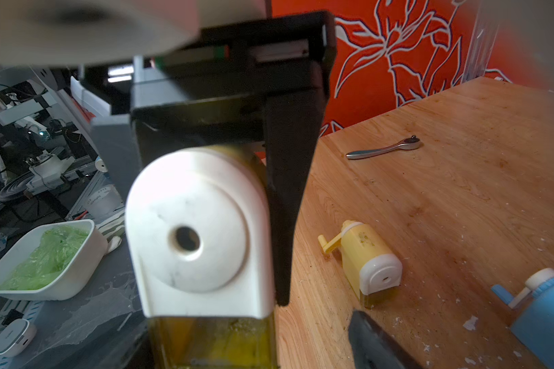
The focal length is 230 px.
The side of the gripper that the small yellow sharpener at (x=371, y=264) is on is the right.
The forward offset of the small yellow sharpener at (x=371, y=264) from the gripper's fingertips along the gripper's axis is 135 mm.
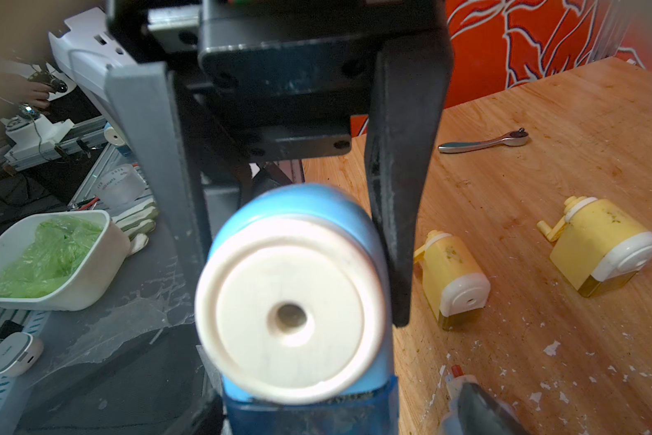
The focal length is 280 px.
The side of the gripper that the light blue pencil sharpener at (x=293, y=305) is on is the left.
